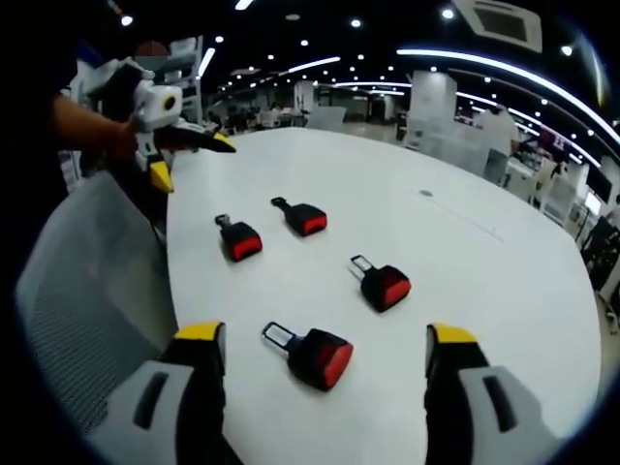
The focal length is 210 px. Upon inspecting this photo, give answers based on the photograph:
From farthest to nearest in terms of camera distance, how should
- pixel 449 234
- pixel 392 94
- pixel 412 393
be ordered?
pixel 392 94 > pixel 449 234 > pixel 412 393

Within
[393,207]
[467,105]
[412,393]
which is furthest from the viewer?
[467,105]

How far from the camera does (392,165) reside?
0.721 metres

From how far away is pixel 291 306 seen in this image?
22.5 cm

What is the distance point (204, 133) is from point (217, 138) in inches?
0.97

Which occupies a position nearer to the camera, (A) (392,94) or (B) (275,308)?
(B) (275,308)

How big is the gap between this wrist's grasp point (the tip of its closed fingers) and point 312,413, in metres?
0.090

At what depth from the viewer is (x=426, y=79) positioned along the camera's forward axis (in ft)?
10.356

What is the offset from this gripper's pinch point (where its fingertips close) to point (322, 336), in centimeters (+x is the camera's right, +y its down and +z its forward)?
(0.1, 2.8, 4.5)

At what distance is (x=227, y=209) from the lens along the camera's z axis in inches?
16.28

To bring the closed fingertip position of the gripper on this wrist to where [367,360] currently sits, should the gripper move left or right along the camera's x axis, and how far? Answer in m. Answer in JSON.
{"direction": "right", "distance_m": 0.046}

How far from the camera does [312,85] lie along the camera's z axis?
4.885 metres

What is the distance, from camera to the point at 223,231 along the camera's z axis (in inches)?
11.96

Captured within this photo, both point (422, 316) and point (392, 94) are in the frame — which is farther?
point (392, 94)

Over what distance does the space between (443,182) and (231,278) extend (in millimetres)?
707

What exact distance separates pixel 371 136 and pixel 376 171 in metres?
5.131

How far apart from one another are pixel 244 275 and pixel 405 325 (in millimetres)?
213

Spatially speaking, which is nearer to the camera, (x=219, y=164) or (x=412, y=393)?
(x=412, y=393)

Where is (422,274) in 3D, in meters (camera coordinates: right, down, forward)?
(0.154, 0.054, 0.263)

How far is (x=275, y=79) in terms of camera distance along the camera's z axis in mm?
4697

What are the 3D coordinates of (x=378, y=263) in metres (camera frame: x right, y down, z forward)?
(0.090, 0.038, 0.286)

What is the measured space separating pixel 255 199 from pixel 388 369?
0.422 m

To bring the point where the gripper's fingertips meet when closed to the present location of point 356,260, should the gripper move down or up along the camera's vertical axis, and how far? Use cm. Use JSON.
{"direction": "up", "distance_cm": 3.0}

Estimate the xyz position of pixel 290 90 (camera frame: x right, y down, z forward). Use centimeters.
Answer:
(-78.8, -442.8, 498.6)

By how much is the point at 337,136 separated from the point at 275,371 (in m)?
1.385

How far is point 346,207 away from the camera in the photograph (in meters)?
0.421

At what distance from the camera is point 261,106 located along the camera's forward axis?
5087mm
